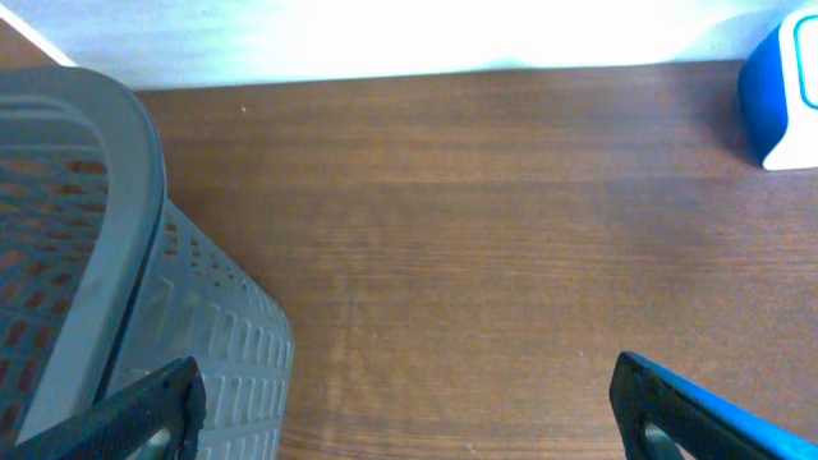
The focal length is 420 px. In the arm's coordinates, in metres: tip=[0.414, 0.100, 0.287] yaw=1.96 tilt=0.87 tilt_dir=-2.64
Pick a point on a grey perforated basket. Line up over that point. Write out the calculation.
Grey perforated basket: pixel (125, 294)
Going straight down, the gripper lands at: (452, 403)
Gap right in the image ≈ -0.100 m
Gap up in the image ≈ 0.028 m
Image right, in the arm's axes = (cos(yaw), sin(yaw)) = (cos(1.96), sin(1.96)) = (-0.379, 0.925)
Image up, in the arm's axes = (-sin(yaw), cos(yaw)) = (-0.925, -0.379)
Move = gap right × image right + gap up × image up = -0.100 × (-0.379, 0.925) + 0.028 × (-0.925, -0.379) = (0.012, -0.103) m
Target = tip + move = (0.414, 0.100) + (0.012, -0.103) = (0.426, -0.003) m
Length of the move = √(0.012² + (-0.103)²) = 0.104 m
Lined up before moving (within 0.02 m)? 0.104 ≥ 0.02, so no
